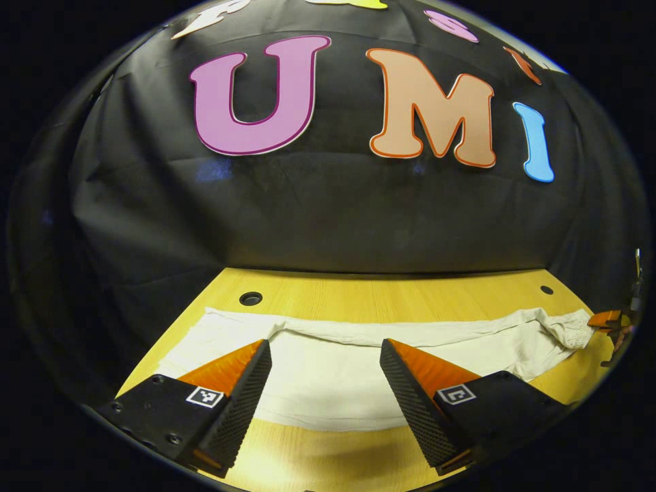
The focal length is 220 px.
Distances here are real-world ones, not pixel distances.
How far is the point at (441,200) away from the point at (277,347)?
about 0.450 m

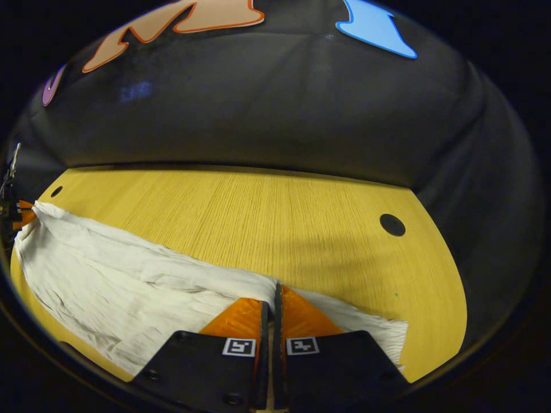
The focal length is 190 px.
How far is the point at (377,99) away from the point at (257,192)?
about 0.283 m

